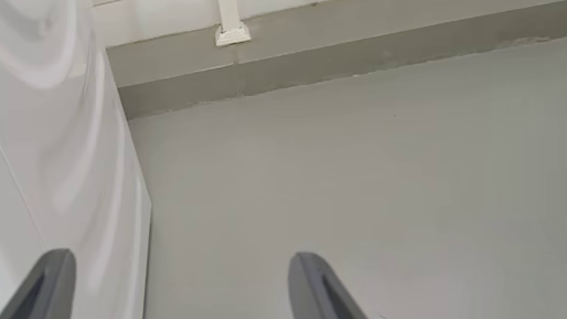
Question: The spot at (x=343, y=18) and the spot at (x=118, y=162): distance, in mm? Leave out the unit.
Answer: 611

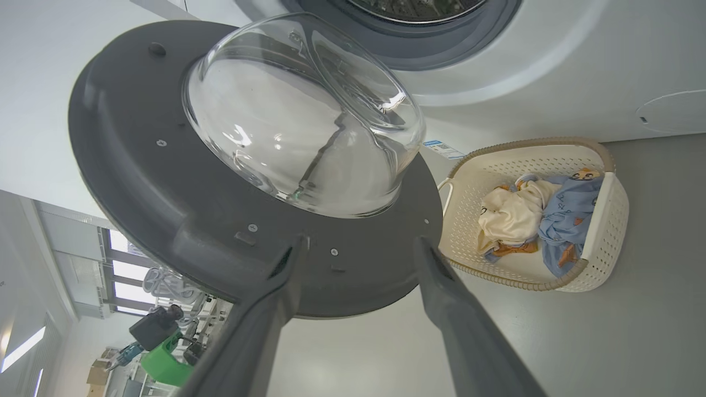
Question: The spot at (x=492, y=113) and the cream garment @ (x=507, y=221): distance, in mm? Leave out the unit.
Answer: 178

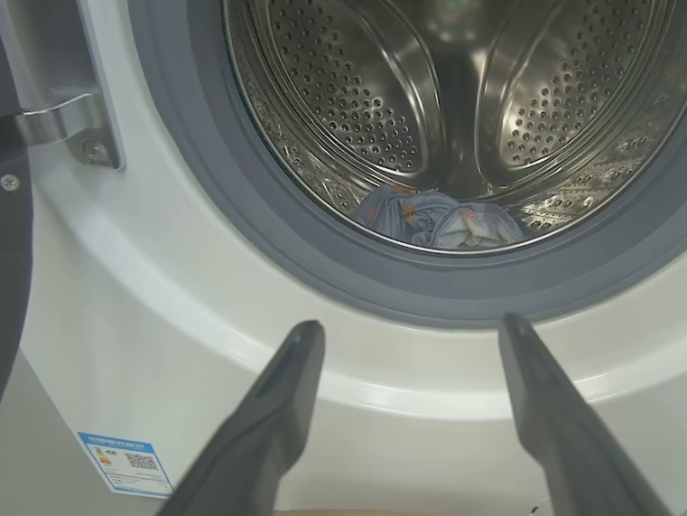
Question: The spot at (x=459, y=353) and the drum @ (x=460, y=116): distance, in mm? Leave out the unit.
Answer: 295

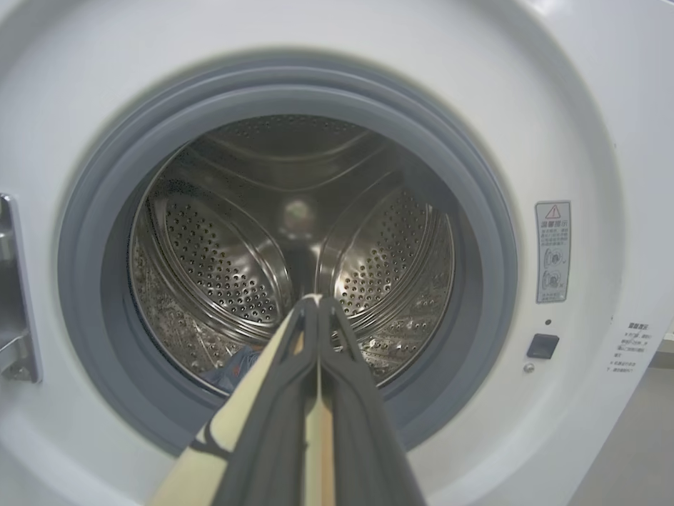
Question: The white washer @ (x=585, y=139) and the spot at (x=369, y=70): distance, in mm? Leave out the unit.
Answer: 140

